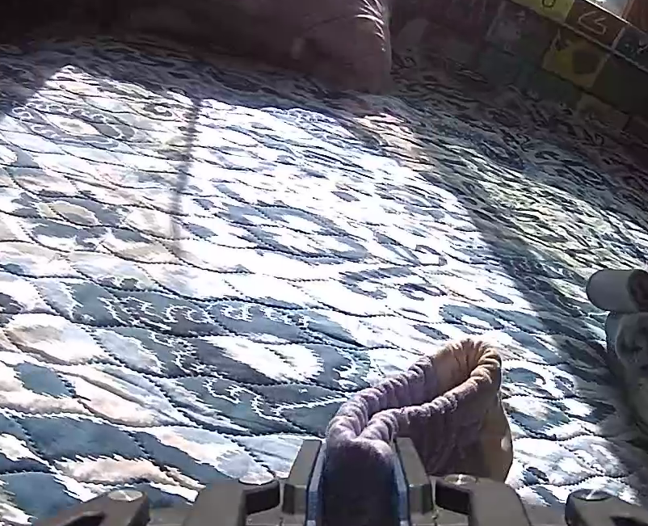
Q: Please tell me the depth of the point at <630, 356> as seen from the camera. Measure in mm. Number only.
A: 471
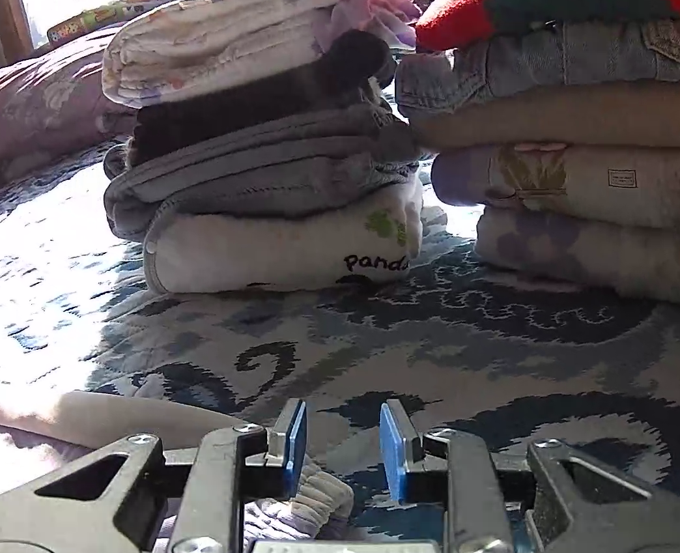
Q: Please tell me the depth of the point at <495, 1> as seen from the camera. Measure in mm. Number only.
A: 216
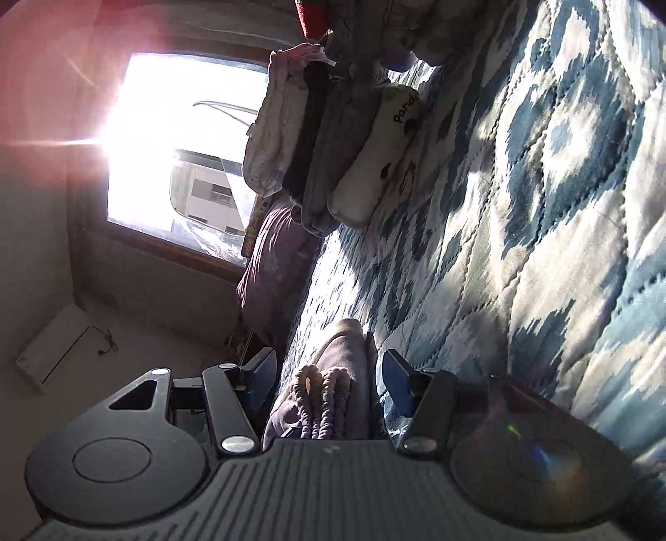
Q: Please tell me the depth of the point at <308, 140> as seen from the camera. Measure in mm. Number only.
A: 412
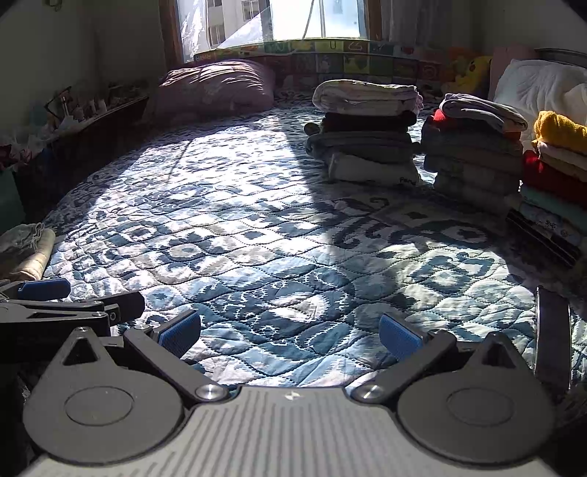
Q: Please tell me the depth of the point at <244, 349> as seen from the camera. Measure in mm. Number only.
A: 290
